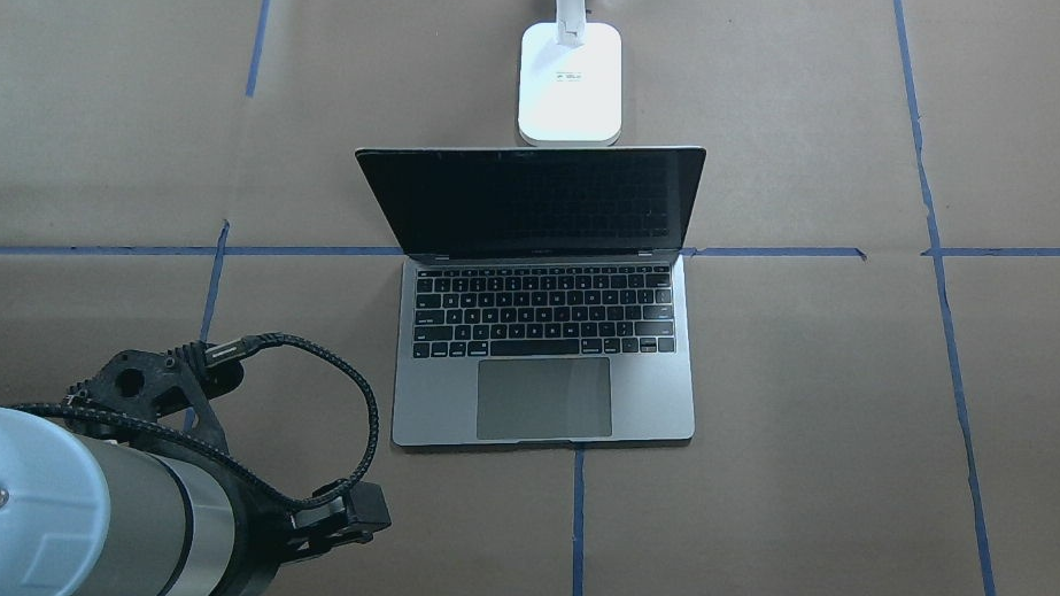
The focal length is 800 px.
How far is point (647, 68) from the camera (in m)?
0.98
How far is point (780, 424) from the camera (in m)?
0.83
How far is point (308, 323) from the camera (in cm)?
86.2
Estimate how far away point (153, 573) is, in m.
0.32
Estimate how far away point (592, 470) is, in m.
0.81
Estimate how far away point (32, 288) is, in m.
0.87
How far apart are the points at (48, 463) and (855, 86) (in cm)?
93.7
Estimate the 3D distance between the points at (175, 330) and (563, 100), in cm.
49.8
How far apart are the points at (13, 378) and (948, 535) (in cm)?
96.5
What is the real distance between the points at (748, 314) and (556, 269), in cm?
21.5
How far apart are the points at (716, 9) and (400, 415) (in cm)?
64.3
